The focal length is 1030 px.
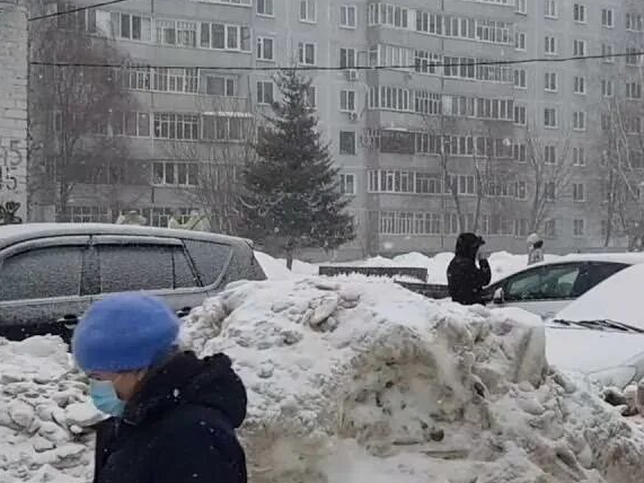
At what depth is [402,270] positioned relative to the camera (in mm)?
19137

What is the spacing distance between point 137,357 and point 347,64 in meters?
20.2

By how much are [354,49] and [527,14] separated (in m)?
4.92

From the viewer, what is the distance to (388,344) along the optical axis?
13.7 ft

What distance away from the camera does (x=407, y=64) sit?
20639 mm

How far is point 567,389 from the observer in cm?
464

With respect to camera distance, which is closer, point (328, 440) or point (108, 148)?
point (328, 440)

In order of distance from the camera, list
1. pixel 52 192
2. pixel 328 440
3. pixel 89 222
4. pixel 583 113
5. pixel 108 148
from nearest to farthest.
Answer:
pixel 328 440 → pixel 89 222 → pixel 52 192 → pixel 108 148 → pixel 583 113

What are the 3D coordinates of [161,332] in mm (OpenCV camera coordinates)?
(-352, 202, 2348)

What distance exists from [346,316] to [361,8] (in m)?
13.0

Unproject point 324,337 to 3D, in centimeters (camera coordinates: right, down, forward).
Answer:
(1, 40, 427)

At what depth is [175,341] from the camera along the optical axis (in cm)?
239

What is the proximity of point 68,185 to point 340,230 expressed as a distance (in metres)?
10.2

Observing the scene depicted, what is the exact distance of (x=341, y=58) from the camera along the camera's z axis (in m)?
21.7

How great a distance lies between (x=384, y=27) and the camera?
19765 mm

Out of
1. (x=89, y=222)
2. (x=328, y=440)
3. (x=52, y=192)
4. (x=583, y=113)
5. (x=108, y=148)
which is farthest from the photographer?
(x=583, y=113)

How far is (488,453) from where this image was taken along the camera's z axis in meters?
4.26

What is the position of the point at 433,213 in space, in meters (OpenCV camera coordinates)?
(2.96, -0.73, 27.21)

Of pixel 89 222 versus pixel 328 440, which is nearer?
pixel 328 440

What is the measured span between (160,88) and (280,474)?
1446cm

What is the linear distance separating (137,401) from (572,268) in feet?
24.6

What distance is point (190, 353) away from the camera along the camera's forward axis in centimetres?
242

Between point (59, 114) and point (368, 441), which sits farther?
point (59, 114)
